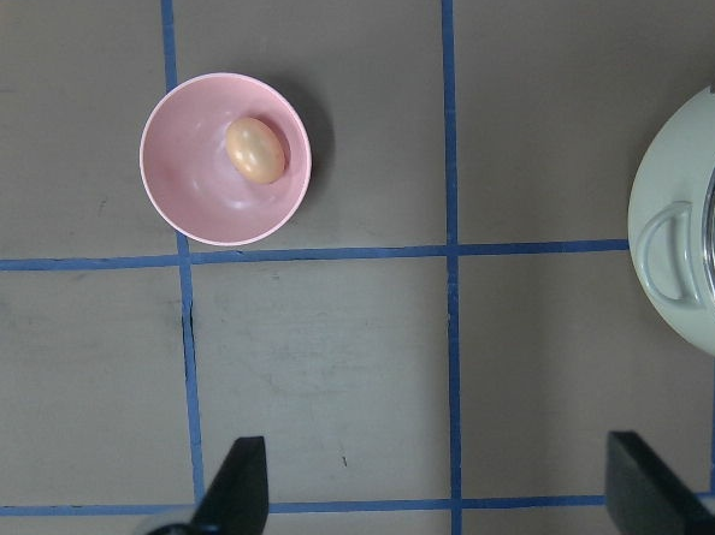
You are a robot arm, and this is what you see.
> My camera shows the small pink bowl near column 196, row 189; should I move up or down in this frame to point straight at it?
up
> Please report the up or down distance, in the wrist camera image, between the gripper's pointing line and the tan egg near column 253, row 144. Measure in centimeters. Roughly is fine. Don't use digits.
eleven centimetres up
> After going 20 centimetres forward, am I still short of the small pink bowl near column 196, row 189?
yep
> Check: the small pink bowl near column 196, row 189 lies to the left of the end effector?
yep
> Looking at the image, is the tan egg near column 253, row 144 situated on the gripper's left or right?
left
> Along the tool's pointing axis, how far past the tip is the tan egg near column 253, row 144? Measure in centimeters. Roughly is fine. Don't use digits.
thirty-one centimetres
